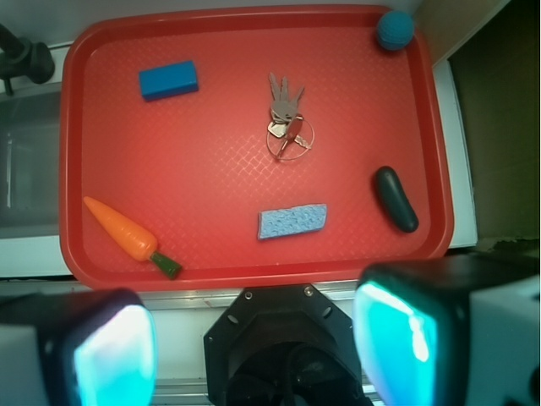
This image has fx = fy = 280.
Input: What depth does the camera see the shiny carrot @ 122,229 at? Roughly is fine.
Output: 27 centimetres
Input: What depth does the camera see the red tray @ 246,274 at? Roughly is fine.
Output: 28 centimetres
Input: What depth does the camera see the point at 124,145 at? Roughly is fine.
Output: 30 centimetres
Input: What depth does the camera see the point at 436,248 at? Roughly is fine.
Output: 28 centimetres
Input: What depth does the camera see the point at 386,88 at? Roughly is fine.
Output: 31 centimetres
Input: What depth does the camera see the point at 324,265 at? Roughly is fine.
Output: 29 centimetres
